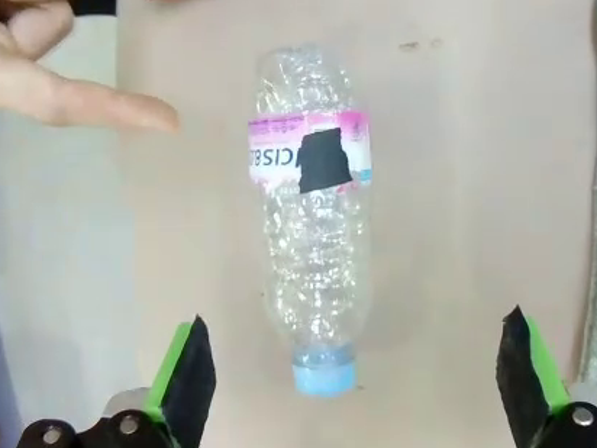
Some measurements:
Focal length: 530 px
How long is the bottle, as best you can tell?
16.8 cm
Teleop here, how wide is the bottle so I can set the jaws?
4.8 cm
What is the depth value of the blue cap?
24.9 cm
